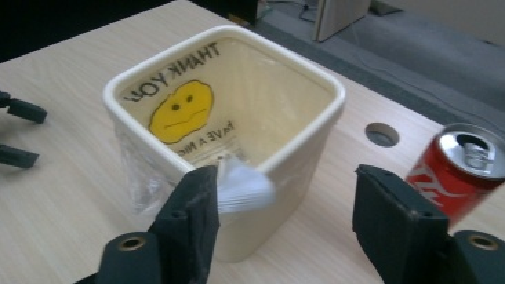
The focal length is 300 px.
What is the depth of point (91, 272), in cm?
29.5
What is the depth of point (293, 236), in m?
0.33
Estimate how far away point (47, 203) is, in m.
0.34
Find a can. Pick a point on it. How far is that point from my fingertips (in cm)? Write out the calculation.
Where the fingertips would meet: at (282, 188), depth ≈ 11.2 cm
Can: at (467, 161), depth ≈ 21.2 cm
Forward = object depth - fingertip depth = 21.2 - 11.2 = 10.0 cm
Right of the fingertips ≈ 14.0 cm
Down from the fingertips ≈ -1.2 cm
Total distance = sqrt(forward^2 + right^2 + down^2) = sqrt(10.0^2 + 14.0^2 + (-1.2)^2) = 17.2 cm
